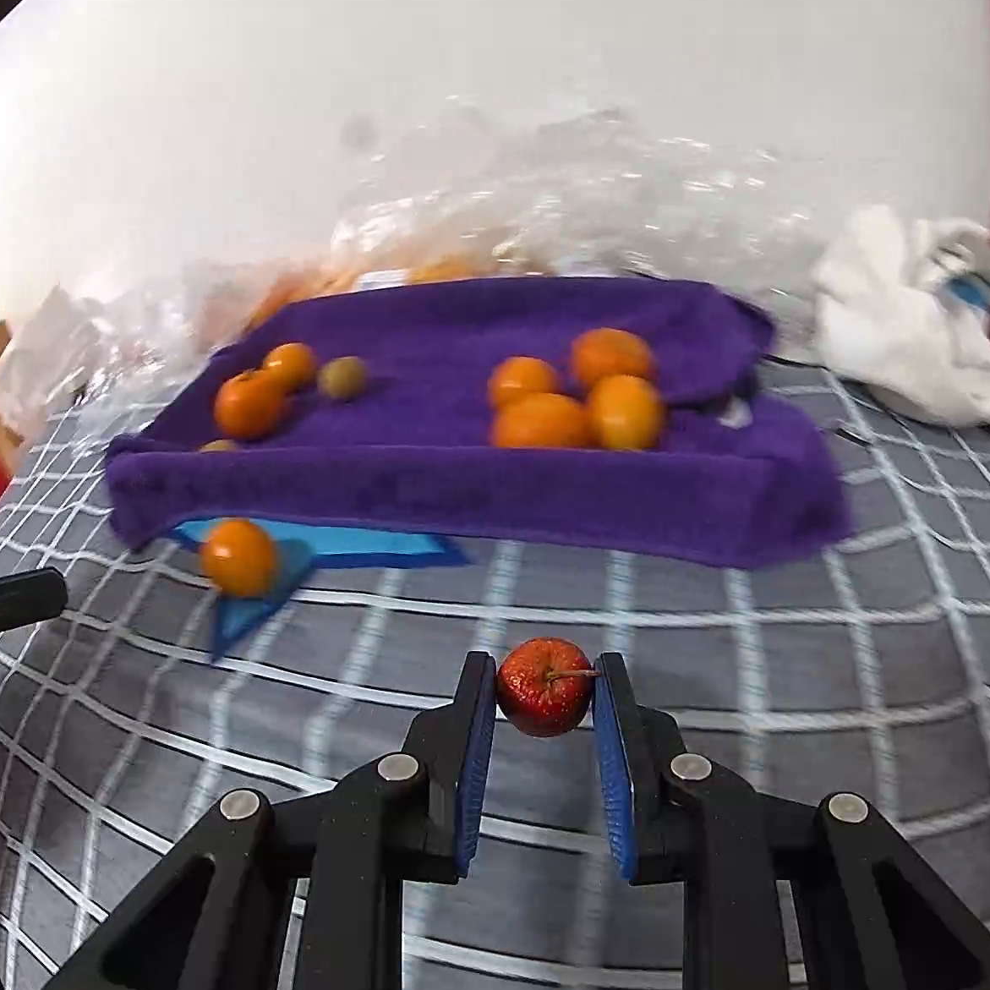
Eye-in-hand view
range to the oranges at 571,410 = 21.1 centimetres
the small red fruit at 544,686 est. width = 2.0 centimetres
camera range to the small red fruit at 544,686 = 10.2 centimetres
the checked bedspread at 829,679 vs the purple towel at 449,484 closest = the checked bedspread
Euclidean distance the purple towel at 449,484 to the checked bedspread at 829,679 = 14.9 centimetres
